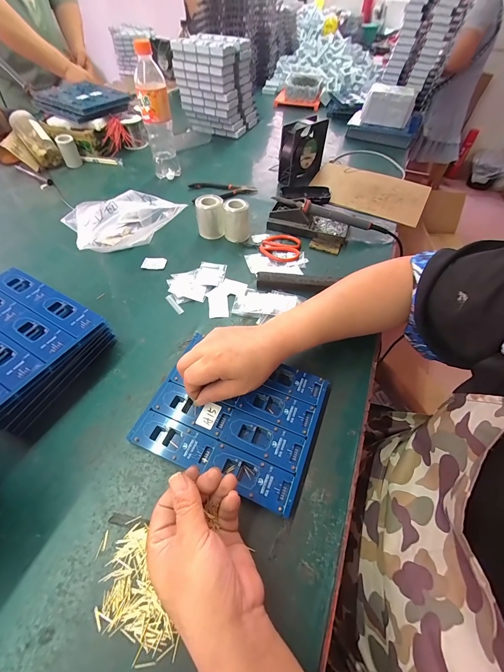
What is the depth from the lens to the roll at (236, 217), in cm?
55.1
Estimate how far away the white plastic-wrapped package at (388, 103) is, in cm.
81.1
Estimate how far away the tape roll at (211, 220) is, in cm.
56.0
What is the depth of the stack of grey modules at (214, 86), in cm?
85.8
